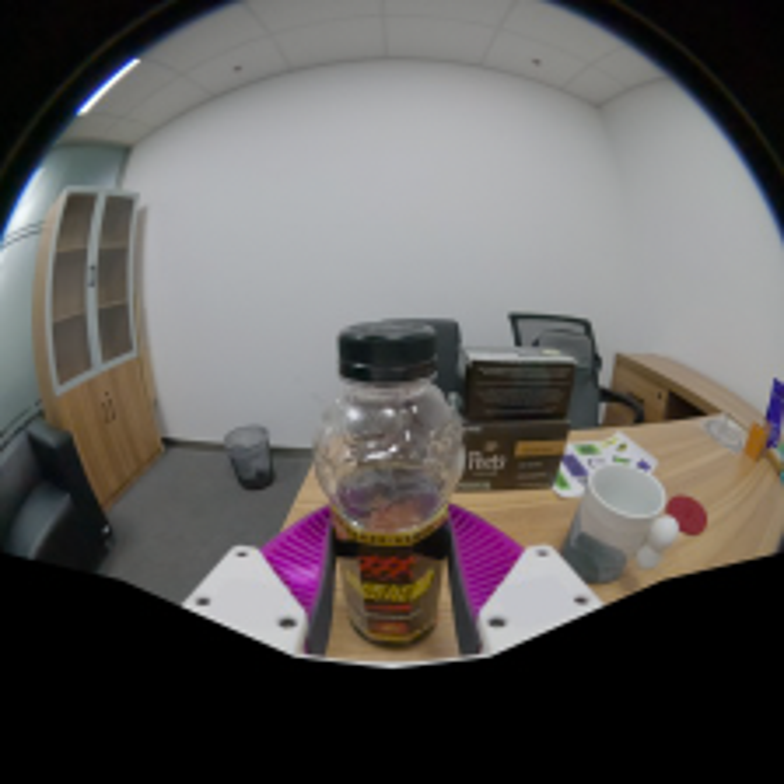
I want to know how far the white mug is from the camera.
6.8 inches
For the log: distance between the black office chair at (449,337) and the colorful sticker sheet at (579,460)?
37.8 inches
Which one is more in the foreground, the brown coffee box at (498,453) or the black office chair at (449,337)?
The brown coffee box
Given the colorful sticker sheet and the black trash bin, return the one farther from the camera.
The black trash bin
